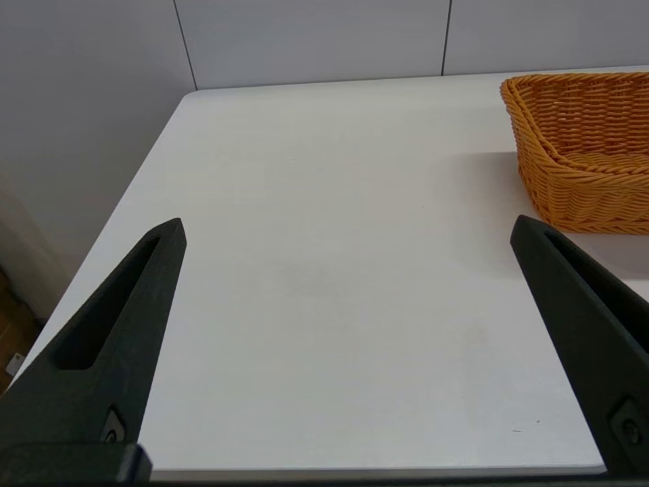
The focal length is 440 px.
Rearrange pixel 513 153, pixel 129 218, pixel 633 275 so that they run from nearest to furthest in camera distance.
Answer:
pixel 633 275 → pixel 129 218 → pixel 513 153

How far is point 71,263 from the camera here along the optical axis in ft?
3.176

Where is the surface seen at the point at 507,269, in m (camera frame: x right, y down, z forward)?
(0.160, 0.023, 0.381)

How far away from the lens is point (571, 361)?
94 millimetres

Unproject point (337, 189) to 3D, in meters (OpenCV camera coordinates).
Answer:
(0.014, -0.059, 0.482)

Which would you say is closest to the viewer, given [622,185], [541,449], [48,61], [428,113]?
[541,449]

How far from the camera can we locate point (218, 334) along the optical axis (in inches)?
13.49

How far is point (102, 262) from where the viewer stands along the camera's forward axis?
0.410 metres

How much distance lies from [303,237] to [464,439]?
228mm

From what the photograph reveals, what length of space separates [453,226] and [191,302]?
25.5cm

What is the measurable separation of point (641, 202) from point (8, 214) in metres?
1.047

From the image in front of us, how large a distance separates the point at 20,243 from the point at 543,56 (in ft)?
3.528

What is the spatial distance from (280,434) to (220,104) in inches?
20.80

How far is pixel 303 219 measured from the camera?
44.5 cm

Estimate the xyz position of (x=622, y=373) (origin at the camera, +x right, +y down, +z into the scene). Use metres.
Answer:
(0.053, 0.023, 0.077)

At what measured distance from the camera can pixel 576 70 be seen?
70.9 centimetres

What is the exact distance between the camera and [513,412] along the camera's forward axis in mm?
282

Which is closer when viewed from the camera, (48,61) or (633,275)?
(633,275)

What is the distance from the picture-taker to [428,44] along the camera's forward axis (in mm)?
679

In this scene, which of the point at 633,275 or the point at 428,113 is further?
the point at 428,113

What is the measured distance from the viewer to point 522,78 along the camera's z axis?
46.4 centimetres

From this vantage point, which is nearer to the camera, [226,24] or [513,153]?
[513,153]
